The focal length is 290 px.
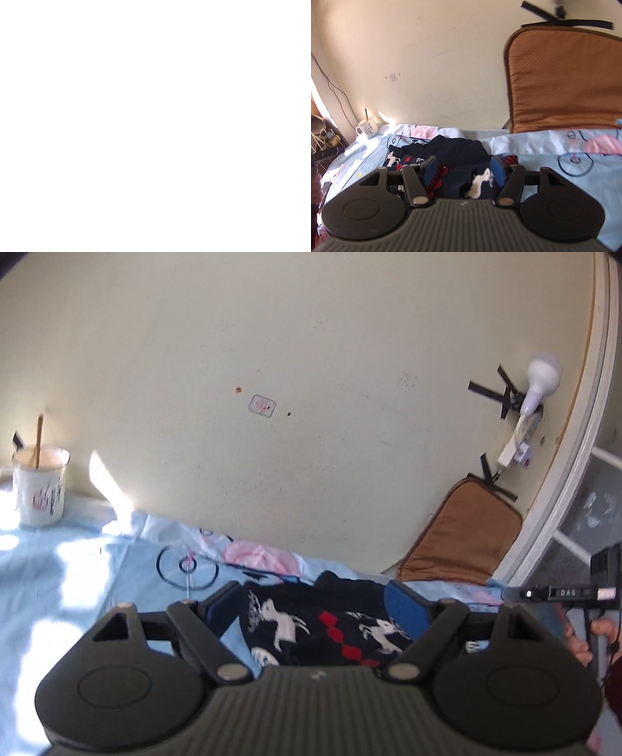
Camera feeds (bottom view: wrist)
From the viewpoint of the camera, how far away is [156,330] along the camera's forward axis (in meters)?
0.268

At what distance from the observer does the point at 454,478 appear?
50.4 cm

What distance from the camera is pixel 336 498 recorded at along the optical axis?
0.454 m

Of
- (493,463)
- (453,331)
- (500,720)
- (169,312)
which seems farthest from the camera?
(493,463)

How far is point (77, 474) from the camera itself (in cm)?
31.3

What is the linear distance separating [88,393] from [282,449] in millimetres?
295

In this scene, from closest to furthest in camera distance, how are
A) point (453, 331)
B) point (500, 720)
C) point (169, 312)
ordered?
1. point (500, 720)
2. point (169, 312)
3. point (453, 331)

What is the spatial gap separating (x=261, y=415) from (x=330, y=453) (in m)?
0.115

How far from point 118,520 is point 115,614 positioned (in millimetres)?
349

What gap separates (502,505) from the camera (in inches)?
22.22

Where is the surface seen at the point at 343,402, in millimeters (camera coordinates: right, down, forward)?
(37, -164, 387)

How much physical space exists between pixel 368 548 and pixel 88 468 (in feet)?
1.583

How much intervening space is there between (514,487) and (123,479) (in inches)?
30.96

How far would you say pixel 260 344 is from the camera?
321mm

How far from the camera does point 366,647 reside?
0.927ft

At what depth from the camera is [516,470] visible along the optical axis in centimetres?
55.7

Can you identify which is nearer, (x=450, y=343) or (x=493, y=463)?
(x=450, y=343)

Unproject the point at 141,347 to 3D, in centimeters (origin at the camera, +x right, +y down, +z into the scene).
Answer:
(-22.5, -21.8, 27.2)

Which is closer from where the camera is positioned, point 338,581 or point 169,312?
point 169,312

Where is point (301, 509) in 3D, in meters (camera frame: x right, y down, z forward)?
(-0.024, -0.013, 0.446)

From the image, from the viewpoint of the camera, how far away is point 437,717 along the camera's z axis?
4.3 cm

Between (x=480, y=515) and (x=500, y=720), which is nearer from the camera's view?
(x=500, y=720)

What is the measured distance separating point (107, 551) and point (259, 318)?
1.142 feet
